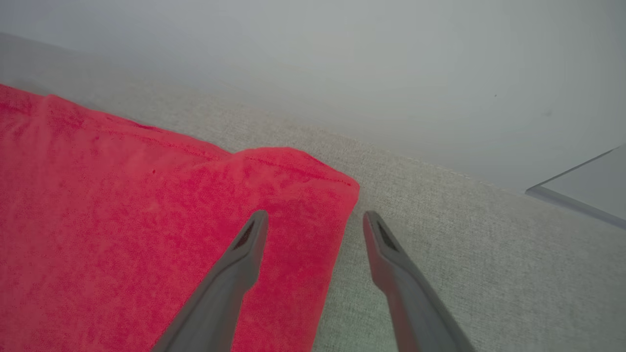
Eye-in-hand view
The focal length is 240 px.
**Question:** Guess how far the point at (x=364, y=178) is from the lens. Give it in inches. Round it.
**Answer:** 8

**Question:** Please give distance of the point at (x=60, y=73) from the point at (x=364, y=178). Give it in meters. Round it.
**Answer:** 0.32

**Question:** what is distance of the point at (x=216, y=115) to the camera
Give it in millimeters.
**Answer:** 222

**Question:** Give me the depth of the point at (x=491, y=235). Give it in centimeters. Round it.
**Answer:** 18

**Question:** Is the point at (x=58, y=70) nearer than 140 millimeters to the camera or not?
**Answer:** No.

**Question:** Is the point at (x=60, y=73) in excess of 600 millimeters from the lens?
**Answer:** No.

